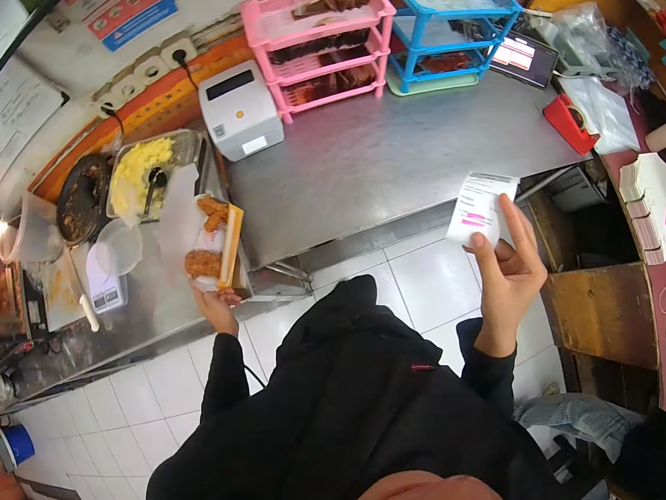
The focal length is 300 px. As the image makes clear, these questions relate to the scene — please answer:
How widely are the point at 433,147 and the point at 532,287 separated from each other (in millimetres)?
625

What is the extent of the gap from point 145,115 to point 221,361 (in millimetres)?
808

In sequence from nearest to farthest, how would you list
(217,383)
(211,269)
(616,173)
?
(217,383) → (211,269) → (616,173)

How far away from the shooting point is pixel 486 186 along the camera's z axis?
0.898 feet

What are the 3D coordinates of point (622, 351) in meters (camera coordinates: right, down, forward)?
(1.175, 0.385, 0.747)

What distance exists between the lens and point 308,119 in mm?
839

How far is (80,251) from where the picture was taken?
72.2 centimetres

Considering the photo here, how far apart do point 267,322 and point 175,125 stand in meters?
1.001

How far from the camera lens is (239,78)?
0.670 metres

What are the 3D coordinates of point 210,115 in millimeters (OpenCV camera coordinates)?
(-306, -338, 656)

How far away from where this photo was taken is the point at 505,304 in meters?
0.260

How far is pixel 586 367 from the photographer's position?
1.129 metres

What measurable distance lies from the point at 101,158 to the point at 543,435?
2.635 m

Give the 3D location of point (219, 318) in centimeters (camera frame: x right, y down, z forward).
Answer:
(-22.3, 12.9, 55.0)

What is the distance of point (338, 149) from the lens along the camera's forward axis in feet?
2.669

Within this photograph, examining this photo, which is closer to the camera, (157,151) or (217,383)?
(217,383)

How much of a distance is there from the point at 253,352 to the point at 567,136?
1676 mm

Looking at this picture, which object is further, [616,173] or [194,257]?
[616,173]

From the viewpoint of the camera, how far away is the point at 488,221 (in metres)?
0.278

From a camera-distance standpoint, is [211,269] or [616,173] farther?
[616,173]

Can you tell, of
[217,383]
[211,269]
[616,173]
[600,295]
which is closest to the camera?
[217,383]

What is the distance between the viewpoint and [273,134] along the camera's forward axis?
2.461 feet

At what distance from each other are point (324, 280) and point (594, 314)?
1.320 metres
